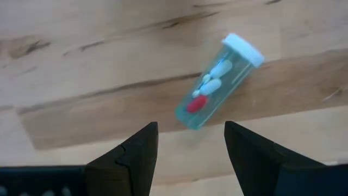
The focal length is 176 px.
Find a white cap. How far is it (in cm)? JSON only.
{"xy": [244, 49], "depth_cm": 11.2}
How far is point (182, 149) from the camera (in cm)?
14.8
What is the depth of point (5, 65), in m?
0.125
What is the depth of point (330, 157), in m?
0.151
